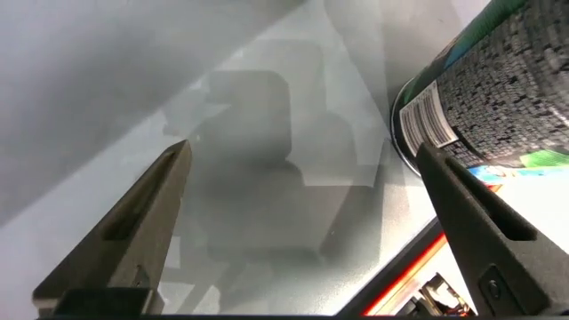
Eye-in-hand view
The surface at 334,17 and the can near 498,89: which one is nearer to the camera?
Of the surface at 334,17 and the can near 498,89, the camera is closer to the can near 498,89.
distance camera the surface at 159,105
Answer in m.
The z-distance from the camera to the surface at 159,105 is 0.162m.
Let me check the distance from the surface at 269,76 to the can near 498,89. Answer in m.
Straight-line distance, the surface at 269,76 to the can near 498,89: 0.110m.
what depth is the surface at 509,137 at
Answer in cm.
The surface at 509,137 lies at roughly 9.1cm from the camera.
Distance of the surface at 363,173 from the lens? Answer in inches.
Looking through the camera, the surface at 363,173 is about 6.0in away.
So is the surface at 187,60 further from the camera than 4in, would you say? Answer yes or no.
yes
